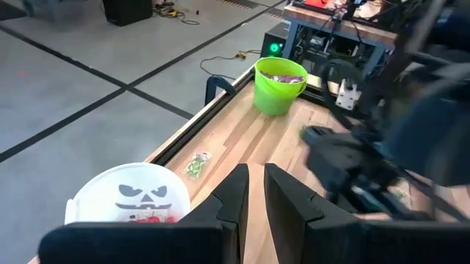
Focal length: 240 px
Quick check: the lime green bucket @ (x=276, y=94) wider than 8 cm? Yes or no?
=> yes
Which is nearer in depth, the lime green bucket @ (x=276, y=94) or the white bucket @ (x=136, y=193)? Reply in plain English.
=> The white bucket is in front.
